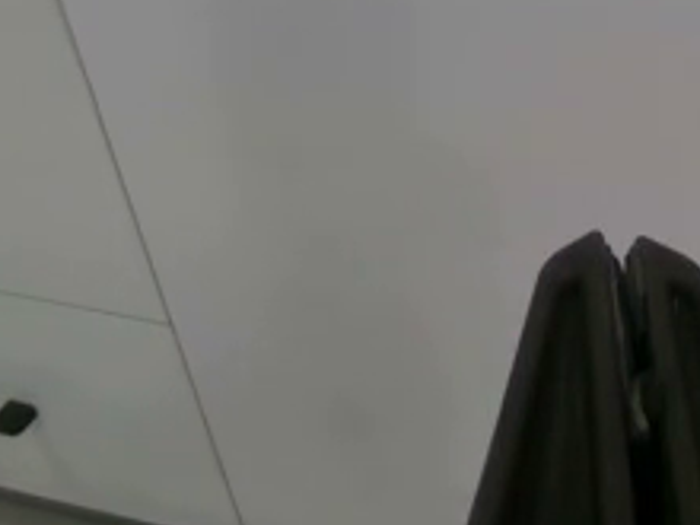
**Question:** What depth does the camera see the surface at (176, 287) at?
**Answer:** 23.1 inches.

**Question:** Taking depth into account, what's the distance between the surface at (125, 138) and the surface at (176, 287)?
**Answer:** 3.7 inches.

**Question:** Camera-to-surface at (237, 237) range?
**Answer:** 21.2 inches.

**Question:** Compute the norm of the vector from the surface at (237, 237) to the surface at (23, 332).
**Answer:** 8.2 inches.

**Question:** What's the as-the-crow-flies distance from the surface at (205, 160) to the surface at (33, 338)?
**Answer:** 9.0 inches.

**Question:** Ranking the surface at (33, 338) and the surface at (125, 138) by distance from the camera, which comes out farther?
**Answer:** The surface at (33, 338).

